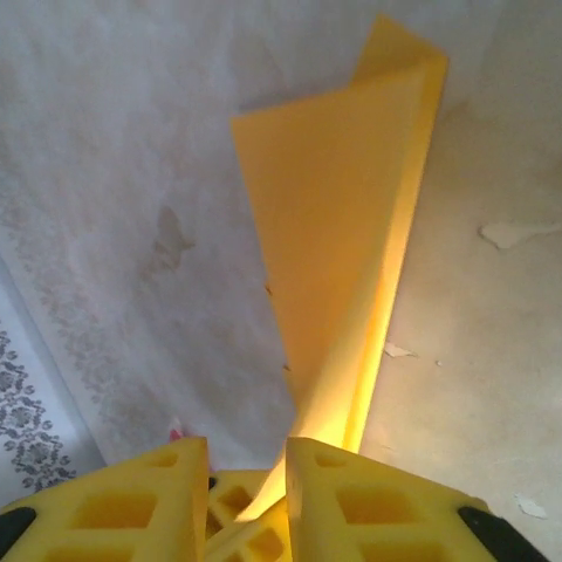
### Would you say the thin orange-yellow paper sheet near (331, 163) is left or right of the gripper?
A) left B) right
B) right

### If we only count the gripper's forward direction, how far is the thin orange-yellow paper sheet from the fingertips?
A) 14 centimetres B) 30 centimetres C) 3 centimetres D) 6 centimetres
D) 6 centimetres

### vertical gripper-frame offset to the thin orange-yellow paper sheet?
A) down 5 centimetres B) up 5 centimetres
B) up 5 centimetres

